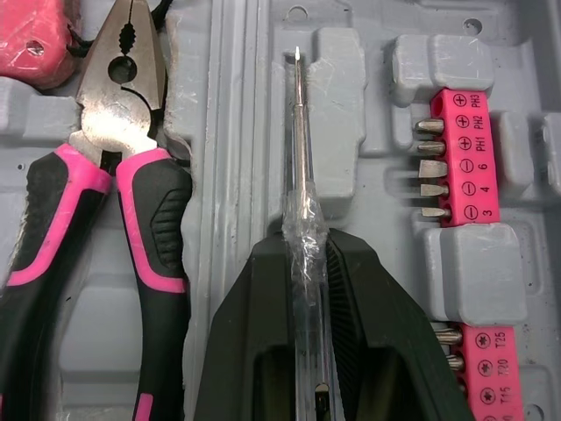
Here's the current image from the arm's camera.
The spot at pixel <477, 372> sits 9.9 centimeters from the camera.
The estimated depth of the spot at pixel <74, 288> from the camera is 10.4 centimeters.
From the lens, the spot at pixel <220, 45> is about 11.5 centimeters away.
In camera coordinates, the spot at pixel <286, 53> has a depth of 11.9 centimeters.
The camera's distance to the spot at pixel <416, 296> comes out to 11.0 centimeters.
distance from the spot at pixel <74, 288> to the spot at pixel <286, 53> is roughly 10.3 centimeters
